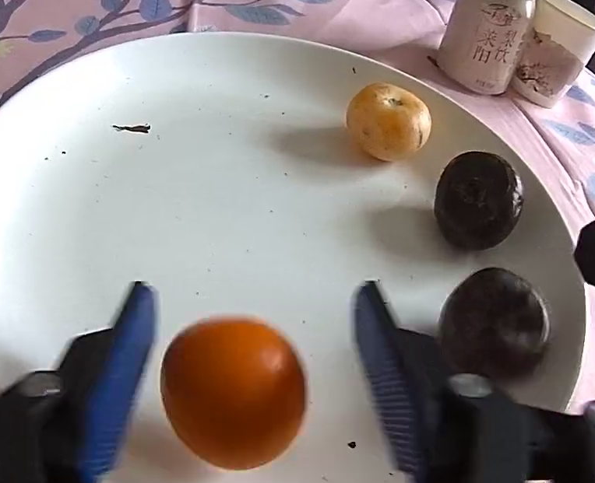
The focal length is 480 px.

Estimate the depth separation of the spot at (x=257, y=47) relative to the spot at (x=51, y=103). by 6.6 centimetres
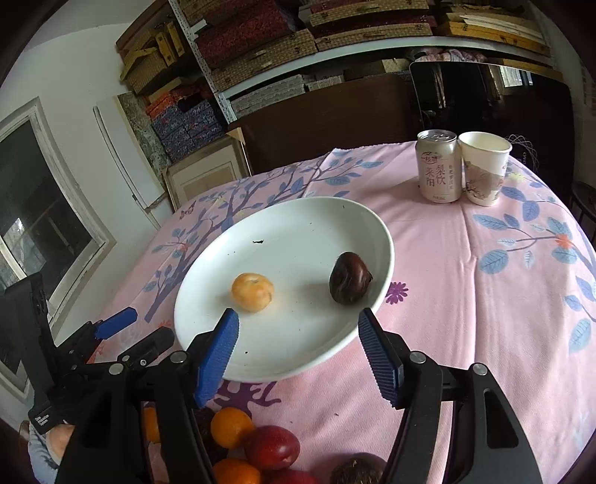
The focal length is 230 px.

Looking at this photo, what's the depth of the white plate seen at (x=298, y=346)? Somewhere near 18.9 centimetres.
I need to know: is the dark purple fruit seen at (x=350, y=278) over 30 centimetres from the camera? Nope.
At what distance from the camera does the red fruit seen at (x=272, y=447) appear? 10.9 centimetres from the camera.
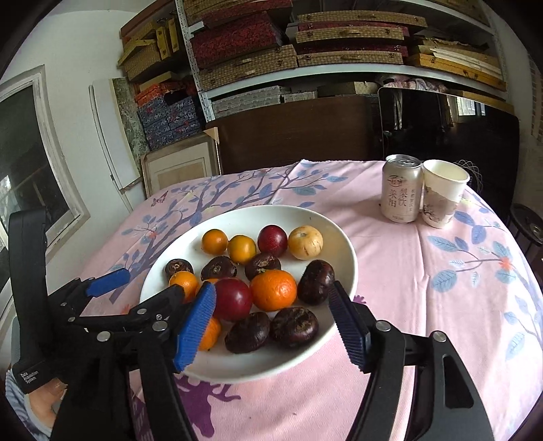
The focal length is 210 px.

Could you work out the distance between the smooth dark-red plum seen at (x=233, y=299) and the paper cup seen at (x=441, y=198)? About 27.8 centimetres.
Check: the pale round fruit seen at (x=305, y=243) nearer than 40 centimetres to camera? Yep.
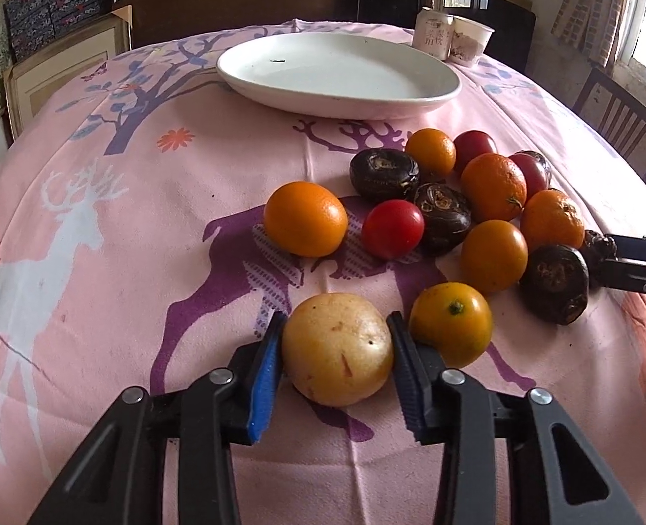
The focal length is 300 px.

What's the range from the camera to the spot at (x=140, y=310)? 12.9 centimetres, roughly.
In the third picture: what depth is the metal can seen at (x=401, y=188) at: I'd say 23.8 centimetres.
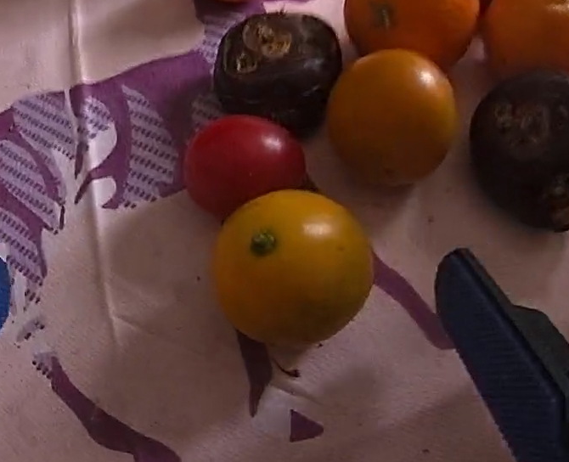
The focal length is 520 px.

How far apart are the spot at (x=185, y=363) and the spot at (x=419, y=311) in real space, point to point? About 6.1 centimetres, straight-line.
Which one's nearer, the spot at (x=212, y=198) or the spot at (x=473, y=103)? The spot at (x=212, y=198) sits closer.
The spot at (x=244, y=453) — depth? 11.8 centimetres from the camera.
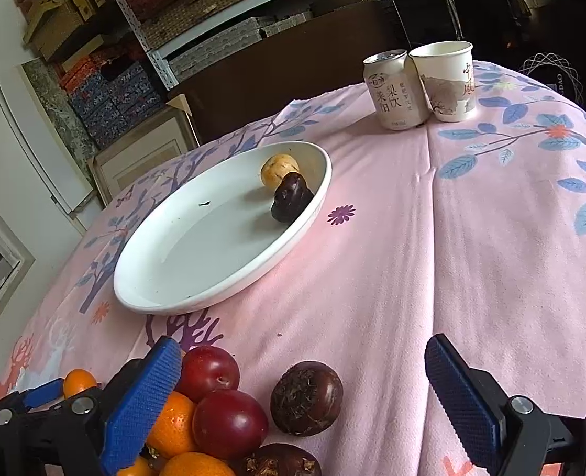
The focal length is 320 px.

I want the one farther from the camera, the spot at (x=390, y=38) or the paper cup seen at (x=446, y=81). The spot at (x=390, y=38) is more distant.
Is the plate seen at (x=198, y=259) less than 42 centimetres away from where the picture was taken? Yep.
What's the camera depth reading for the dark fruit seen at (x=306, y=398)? Looks like 14.3 centimetres.
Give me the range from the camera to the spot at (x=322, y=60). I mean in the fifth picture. The camera is 15.0 centimetres from the spot at (x=322, y=60).
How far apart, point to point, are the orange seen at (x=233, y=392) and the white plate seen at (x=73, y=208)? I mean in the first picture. Straight line: 12.2 centimetres.
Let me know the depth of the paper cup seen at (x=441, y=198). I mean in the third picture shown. It's roughly 20.8 centimetres from the lens.
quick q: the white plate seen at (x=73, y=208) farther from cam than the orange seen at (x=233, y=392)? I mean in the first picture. Yep.
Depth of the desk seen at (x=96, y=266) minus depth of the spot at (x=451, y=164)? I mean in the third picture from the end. Depth difference is -3.8 centimetres.
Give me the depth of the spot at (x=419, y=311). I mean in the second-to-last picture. Around 13.4 centimetres.
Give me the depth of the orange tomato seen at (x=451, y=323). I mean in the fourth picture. I'd estimate 10.1 centimetres.
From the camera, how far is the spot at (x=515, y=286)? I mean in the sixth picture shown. It's about 15.1 centimetres away.
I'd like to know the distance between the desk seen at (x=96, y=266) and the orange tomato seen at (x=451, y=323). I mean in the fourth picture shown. approx 18.3 centimetres
